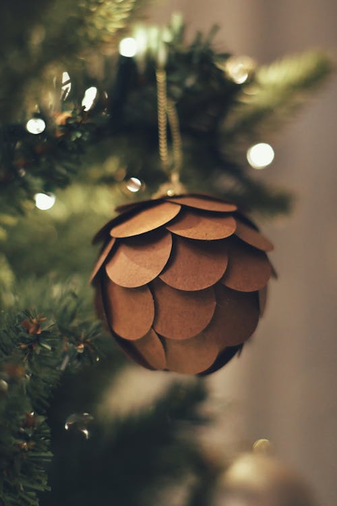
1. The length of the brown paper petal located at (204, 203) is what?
The object referred to as the brown paper petal located at (204, 203) is roughly 3.0 centimetres long.
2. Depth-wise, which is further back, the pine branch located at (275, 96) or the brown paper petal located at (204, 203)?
Comparing how far the pine branch located at (275, 96) and the brown paper petal located at (204, 203) are from the camera, the farther is the pine branch.
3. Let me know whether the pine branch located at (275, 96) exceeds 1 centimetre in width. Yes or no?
yes
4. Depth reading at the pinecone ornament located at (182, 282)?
The camera is separated from the pinecone ornament located at (182, 282) by 24.6 centimetres.
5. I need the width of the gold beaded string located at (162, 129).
The gold beaded string located at (162, 129) is approximately 1.1 centimetres in width.
